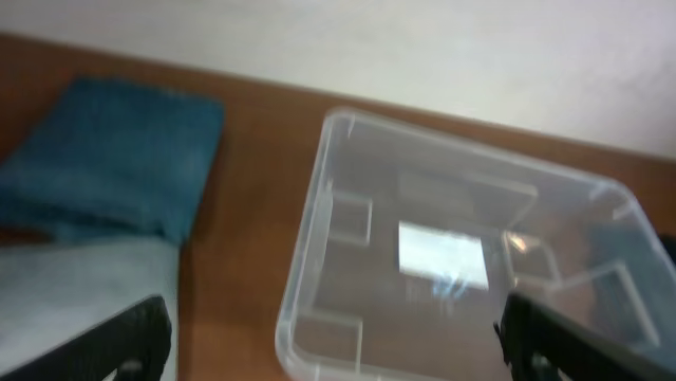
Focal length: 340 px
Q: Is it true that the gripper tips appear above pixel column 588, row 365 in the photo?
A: yes
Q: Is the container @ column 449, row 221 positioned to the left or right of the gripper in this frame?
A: right
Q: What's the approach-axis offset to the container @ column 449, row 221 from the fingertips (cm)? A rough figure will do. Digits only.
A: 36
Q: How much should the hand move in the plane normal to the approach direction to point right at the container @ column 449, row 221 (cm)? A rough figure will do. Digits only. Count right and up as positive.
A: (16, -19)
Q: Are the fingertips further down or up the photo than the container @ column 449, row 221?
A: down
